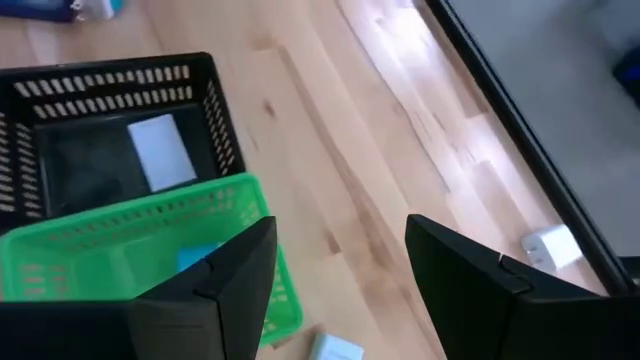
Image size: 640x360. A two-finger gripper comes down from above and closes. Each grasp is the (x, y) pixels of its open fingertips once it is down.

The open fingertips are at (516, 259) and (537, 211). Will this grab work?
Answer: No

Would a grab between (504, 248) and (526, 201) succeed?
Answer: No

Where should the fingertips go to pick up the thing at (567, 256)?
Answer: [[531, 217], [555, 282]]

